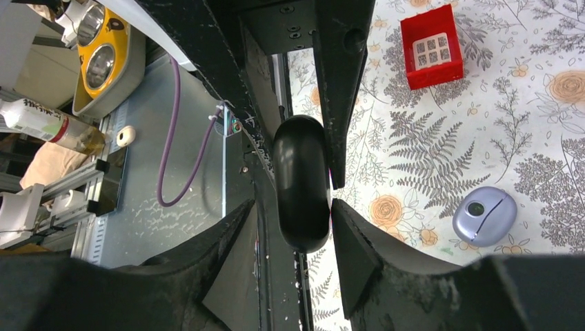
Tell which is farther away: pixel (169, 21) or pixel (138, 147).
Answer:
pixel (138, 147)
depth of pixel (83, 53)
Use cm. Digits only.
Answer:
86.1
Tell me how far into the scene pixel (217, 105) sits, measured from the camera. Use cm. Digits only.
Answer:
59.2
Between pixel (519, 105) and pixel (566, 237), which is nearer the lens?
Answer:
pixel (566, 237)
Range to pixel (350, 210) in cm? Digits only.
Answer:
12.3
